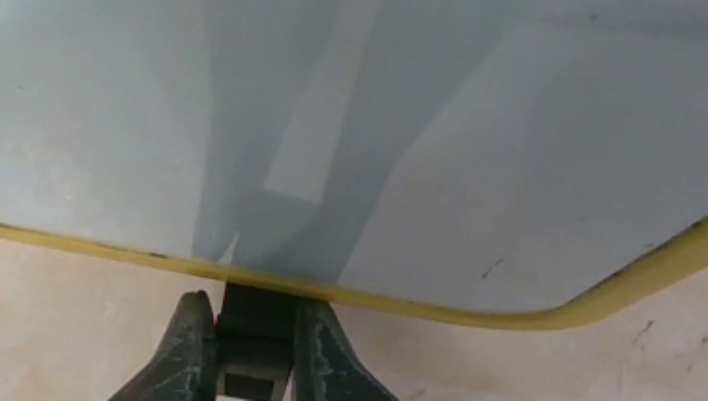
Calculate the distance from the spot at (x=381, y=94) to the spot at (x=441, y=233). Use cm.
~4 centimeters
Calculate the distance from the spot at (x=156, y=163) to the spot at (x=448, y=186). Use cm.
~4 centimeters
Calculate the distance from the spot at (x=476, y=4) to the spot at (x=409, y=186). Use cm.
~4 centimeters
